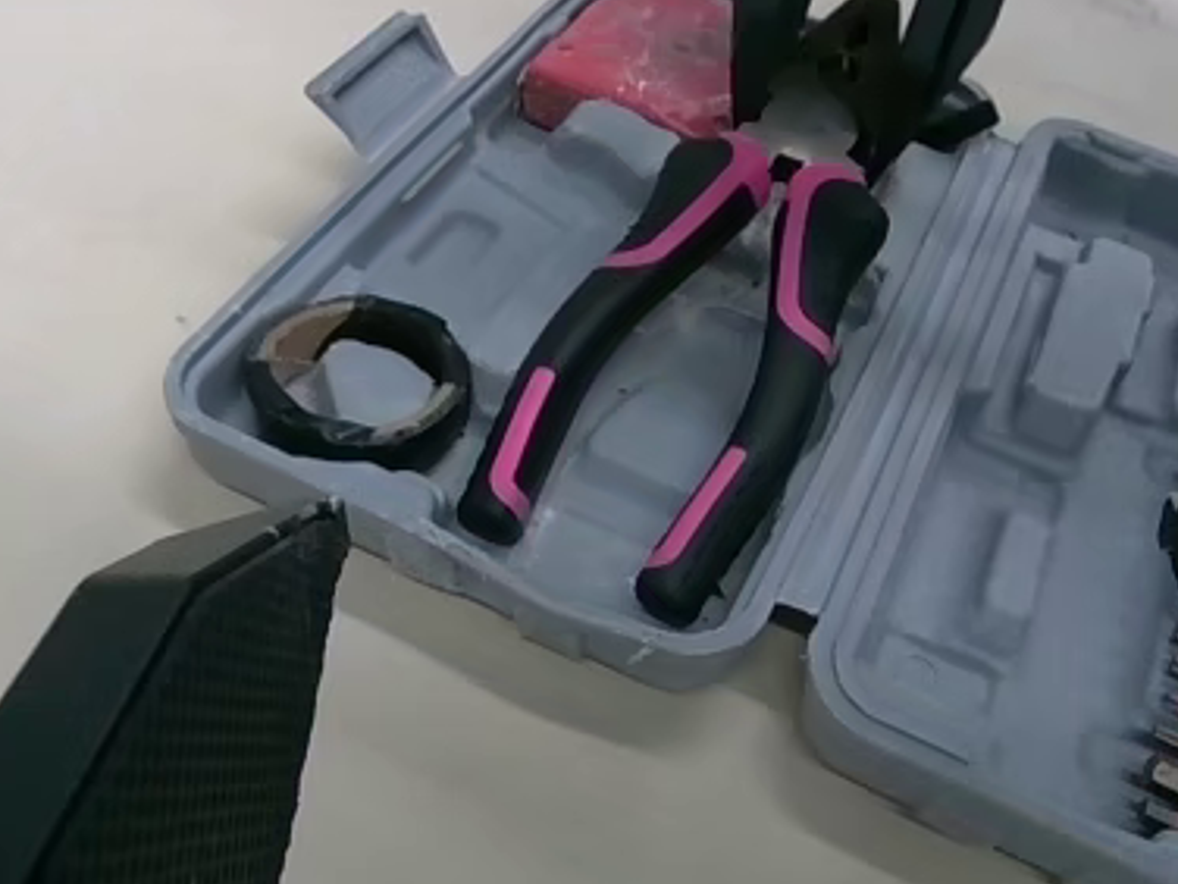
Which side of the grey plastic tool case @ (1054,308) would you tap to send it toward the middle of the picture, left or right?
Answer: Right.
Which image half, right or left, should the arm drop a lid in so it is on the other side from the grey plastic tool case @ (1054,308)?
Answer: Left.
